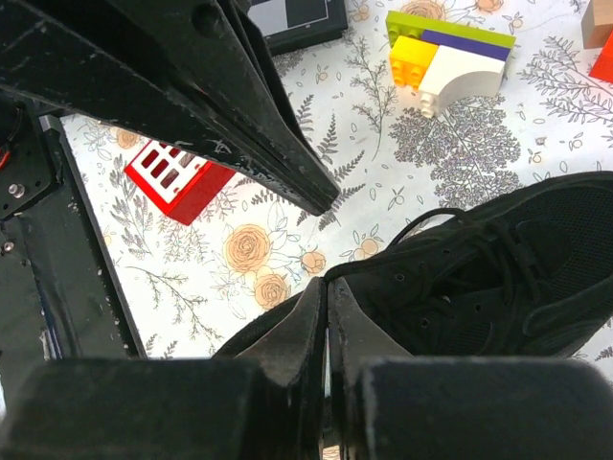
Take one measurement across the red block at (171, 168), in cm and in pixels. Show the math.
Physical size ≈ 6.9 cm
Edges: (145, 145), (209, 202)
Size in pixels = sqrt((209 - 145)^2 + (202 - 145)^2) = 86 px
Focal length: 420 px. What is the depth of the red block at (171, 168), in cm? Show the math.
Distance from the camera = focal length * physical size / size in pixels = 420 * 6.9 / 86 = 33.7 cm
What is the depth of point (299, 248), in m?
0.320
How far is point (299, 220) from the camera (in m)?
0.326
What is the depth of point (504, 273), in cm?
20.4
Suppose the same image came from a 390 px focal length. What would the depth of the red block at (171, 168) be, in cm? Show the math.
Distance from the camera = focal length * physical size / size in pixels = 390 * 6.9 / 86 = 31.3 cm
